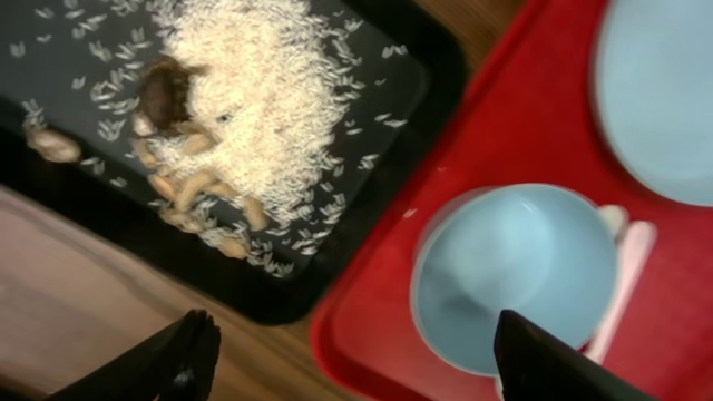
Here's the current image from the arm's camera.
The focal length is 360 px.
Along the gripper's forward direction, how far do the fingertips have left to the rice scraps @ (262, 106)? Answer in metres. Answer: 0.141 metres more.
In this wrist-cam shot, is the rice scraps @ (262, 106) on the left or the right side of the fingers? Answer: That's left.
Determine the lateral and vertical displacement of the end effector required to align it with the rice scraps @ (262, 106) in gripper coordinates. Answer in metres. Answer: The gripper should go 0.054 metres left and 0.030 metres up.
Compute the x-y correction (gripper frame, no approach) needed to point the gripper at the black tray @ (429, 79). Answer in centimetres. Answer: The in-plane displacement from the gripper axis to the black tray @ (429, 79) amounts to 4.3 centimetres right and 4.3 centimetres up.
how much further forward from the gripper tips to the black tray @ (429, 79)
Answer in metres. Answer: Approximately 0.153 metres.
